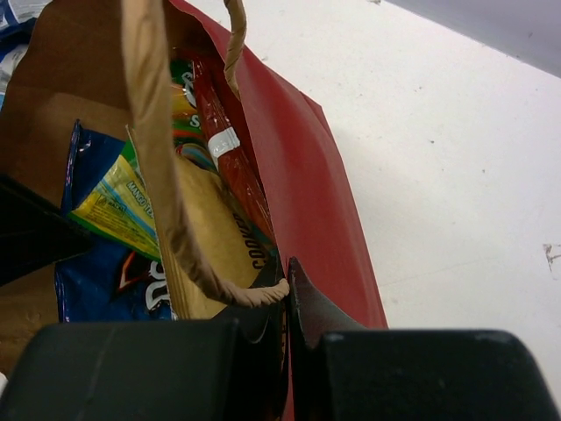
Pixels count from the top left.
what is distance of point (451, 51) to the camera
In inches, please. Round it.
20
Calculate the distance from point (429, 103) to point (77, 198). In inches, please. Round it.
17
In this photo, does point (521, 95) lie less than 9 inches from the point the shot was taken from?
no
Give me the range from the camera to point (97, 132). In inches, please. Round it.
10
